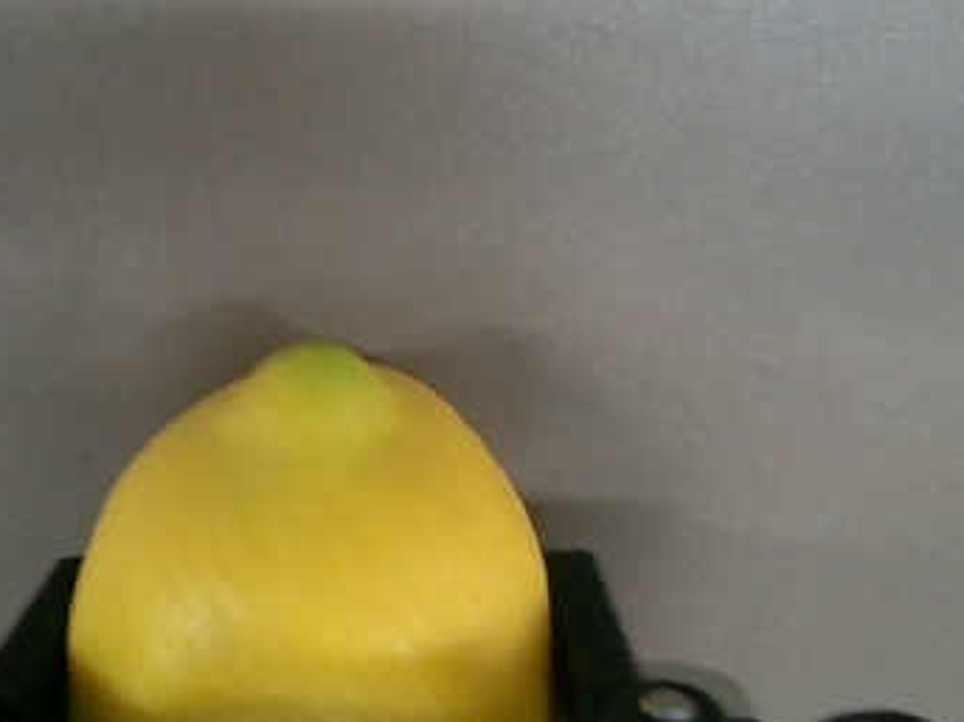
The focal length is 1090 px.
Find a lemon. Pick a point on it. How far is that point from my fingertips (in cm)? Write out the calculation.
Where the fingertips would meet: at (326, 599), depth ≈ 16.4 cm
Lemon: at (307, 641), depth ≈ 12.0 cm
Ahead = object depth - fingertip depth = 12.0 - 16.4 = -4.4 cm
Right of the fingertips ≈ 0.1 cm
Down from the fingertips ≈ -1.1 cm
Distance = √(ahead² + right² + down²) = √((-4.4)² + 0.1² + (-1.1)²) = 4.5 cm
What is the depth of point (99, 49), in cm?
15.4
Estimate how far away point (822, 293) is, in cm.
15.9
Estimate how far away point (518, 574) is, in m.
0.135
